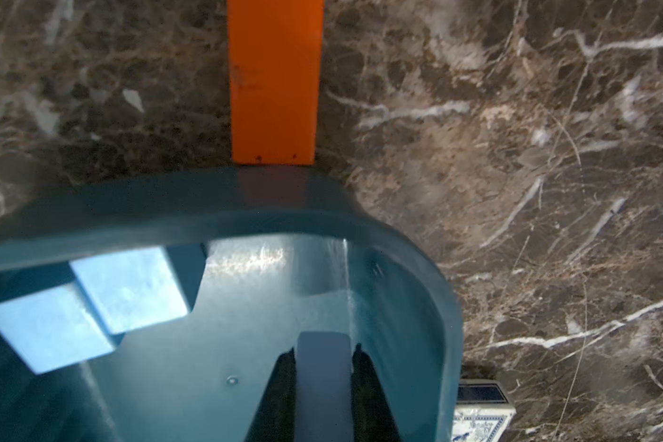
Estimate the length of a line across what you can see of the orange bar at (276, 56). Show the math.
Physical span: about 3.0 cm
Endpoints: (228, 55), (321, 57)
Apparent span = sqrt((321 - 228)^2 + (57 - 55)^2) = 93 px
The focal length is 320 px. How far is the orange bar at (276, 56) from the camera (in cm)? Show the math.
Depth = focal length * physical span / apparent span = 320 * 3.0 / 93 = 10.3 cm
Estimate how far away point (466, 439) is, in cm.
19.1
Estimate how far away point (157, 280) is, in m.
0.106
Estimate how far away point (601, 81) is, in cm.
13.8
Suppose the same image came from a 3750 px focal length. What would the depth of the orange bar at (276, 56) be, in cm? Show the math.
Depth = focal length * physical span / apparent span = 3750 * 3.0 / 93 = 121.0 cm
